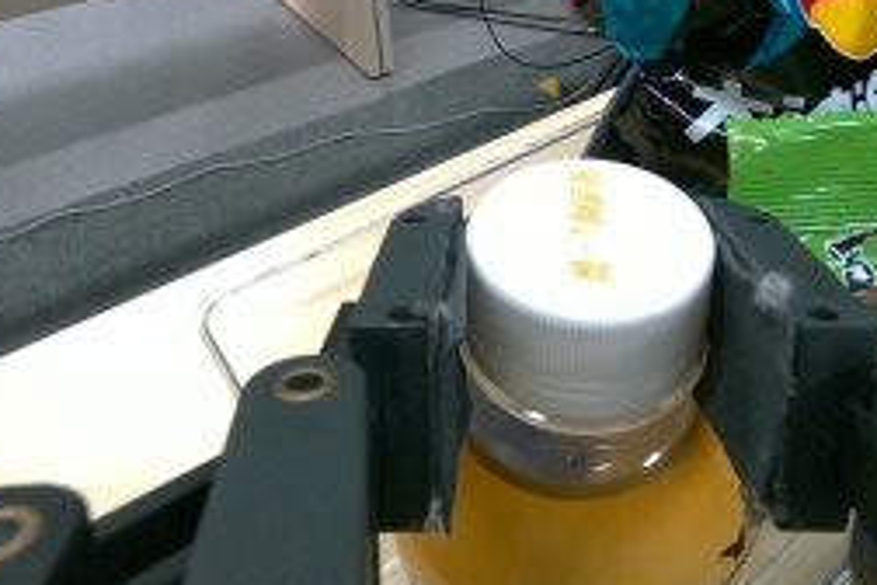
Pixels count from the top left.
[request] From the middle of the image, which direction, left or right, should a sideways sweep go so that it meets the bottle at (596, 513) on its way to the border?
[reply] right
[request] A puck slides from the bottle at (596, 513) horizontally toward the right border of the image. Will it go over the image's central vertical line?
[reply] no
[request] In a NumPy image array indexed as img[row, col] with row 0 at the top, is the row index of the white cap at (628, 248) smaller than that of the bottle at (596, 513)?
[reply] yes
